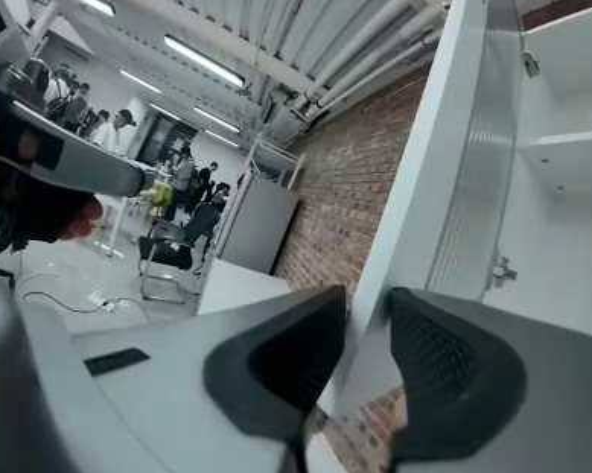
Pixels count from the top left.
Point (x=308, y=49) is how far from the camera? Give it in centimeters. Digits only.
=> 189.6
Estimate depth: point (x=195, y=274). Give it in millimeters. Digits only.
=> 2922
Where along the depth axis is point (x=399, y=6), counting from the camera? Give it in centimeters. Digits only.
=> 70.4
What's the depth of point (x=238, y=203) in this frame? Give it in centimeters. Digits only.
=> 212.4
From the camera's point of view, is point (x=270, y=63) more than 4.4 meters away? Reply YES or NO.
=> NO
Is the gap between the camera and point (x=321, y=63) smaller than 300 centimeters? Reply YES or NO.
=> YES
